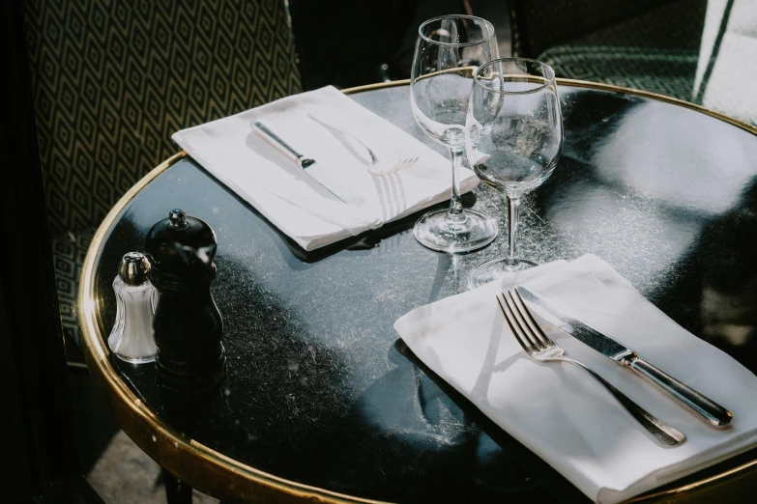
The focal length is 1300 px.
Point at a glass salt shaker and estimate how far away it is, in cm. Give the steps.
Position in the image: (133, 311)
Endpoints: (133, 363), (134, 252)
Size in pixels = √((134 - 133)² + (363 - 252)²) = 111 px
Physical size ≈ 8.0 cm
Depth = focal length × physical size / size in pixels = 1300 × 8.0 / 111 = 93.7 cm
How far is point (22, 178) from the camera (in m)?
0.93
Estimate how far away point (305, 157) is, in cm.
114.2
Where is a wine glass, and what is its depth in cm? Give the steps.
Position in the image: (447, 118)
Endpoints: (449, 15), (452, 251)
Size in pixels = √((452 - 449)² + (251 - 15)²) = 236 px
Physical size ≈ 18.7 cm
Depth = focal length × physical size / size in pixels = 1300 × 18.7 / 236 = 103.0 cm
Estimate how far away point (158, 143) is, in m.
1.52
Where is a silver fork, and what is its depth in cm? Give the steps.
Position in the image: (557, 353)
Endpoints: (497, 301), (677, 444)
Size in pixels = √((677 - 497)² + (444 - 301)²) = 230 px
Physical size ≈ 15.9 cm
Depth = focal length × physical size / size in pixels = 1300 × 15.9 / 230 = 89.9 cm
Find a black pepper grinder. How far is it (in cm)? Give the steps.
Position in the image: (186, 303)
Endpoints: (178, 209), (191, 392)
Size in pixels = √((191 - 178)² + (392 - 209)²) = 183 px
Physical size ≈ 12.5 cm
Depth = focal length × physical size / size in pixels = 1300 × 12.5 / 183 = 88.8 cm
